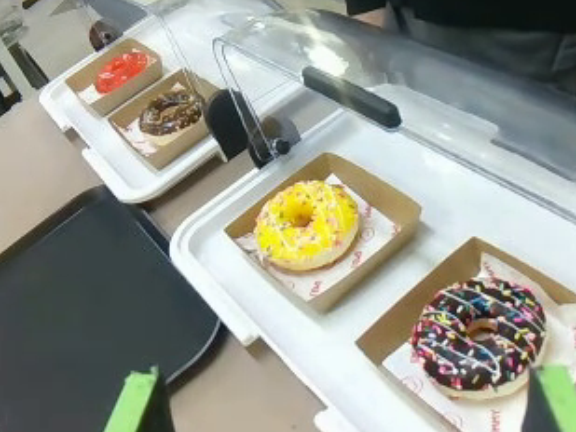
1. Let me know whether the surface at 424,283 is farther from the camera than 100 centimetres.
No
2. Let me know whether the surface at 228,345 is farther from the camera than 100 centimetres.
No
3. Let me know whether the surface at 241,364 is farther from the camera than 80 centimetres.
No
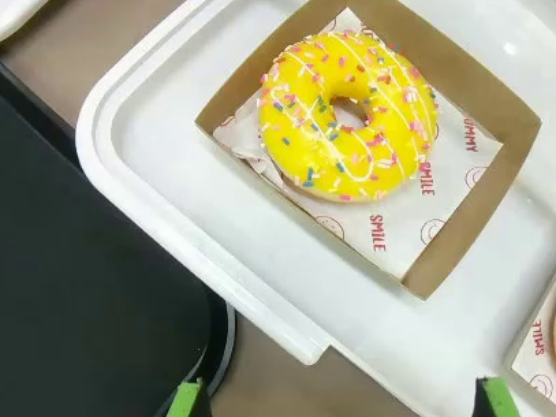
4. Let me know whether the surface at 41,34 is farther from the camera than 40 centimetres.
No
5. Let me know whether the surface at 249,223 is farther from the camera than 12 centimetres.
Yes
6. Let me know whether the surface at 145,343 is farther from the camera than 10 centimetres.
Yes
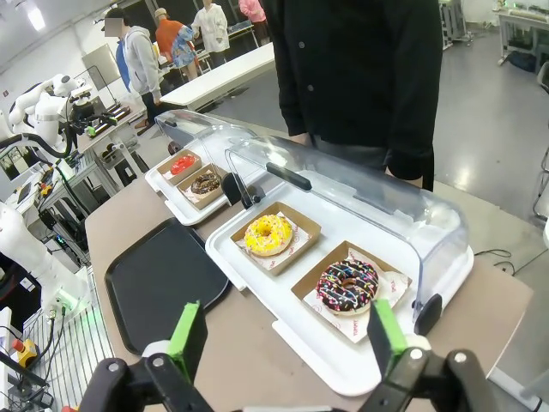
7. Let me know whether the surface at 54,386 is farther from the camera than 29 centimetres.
Yes
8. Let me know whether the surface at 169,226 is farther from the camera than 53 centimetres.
Yes
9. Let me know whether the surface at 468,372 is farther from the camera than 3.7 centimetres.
Yes
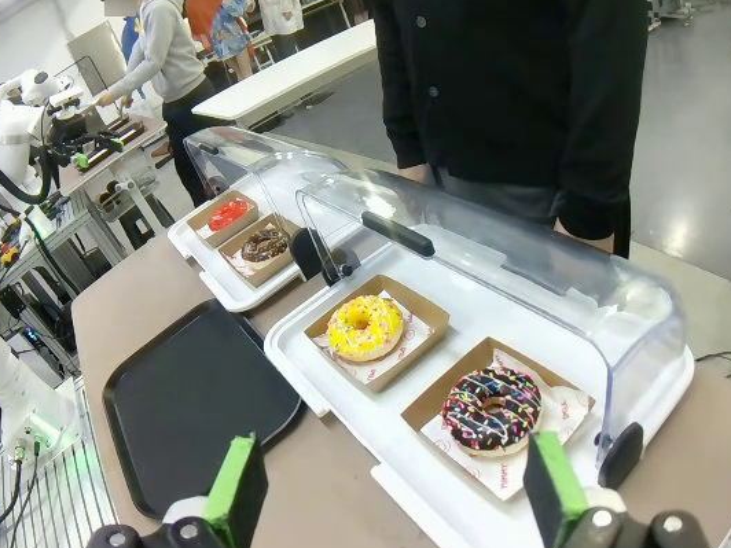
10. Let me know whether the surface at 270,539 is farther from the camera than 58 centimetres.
No
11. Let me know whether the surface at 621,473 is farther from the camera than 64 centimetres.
No
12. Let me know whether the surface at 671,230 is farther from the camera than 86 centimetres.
Yes
